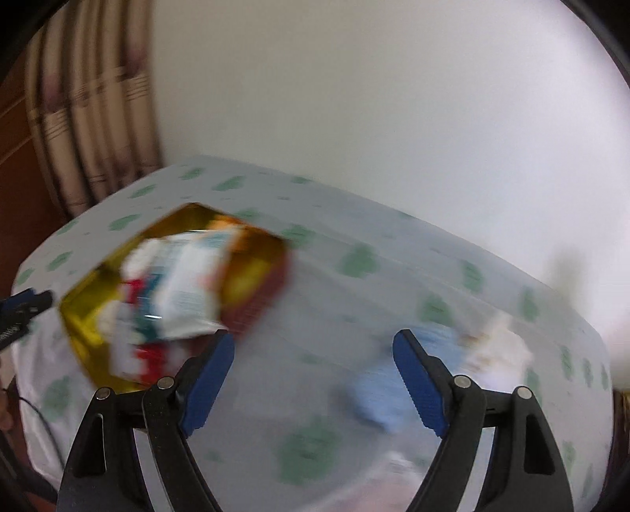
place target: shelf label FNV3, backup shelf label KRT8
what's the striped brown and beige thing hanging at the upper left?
A curtain
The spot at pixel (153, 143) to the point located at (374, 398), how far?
About 93.5 centimeters
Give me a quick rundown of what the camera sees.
Two black gripper fingers with blue pads reach over a table covered in a pale cloth with a green leaf-like print. A gold-lined box holding several packets sits on the left, and a blurry light blue item and a whitish one lie on the right. Behind the table are a plain pale wall and a striped curtain.
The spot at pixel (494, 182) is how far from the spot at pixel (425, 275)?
About 18.9 centimeters
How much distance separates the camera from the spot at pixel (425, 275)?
About 31.0 centimeters
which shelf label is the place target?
The place target is shelf label FNV3.
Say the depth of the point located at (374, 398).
About 17.1 centimeters
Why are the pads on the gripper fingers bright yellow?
They aren't yellow, the pads on the gripper fingers are blue.
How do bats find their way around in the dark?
Most bats use echolocation, making high-pitched calls and listening for the echoes.
